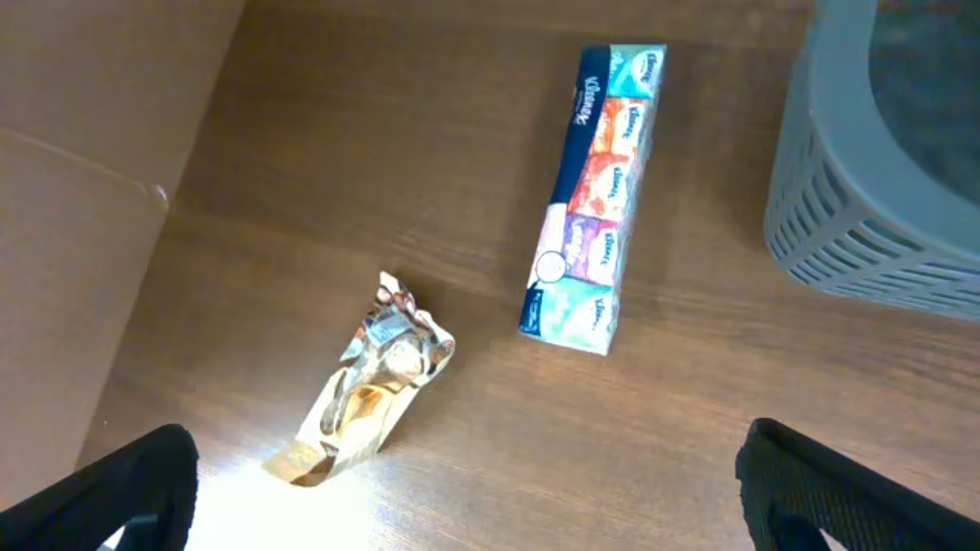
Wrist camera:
Q1. If someone at the camera is told to take the leftmost of the two, which do they pick, the long colourful tissue pack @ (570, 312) or the gold wrapper?
A1. The gold wrapper.

Q2. Would a gripper moving from the gold wrapper to the long colourful tissue pack need to go rightward in the frame?
A2. Yes.

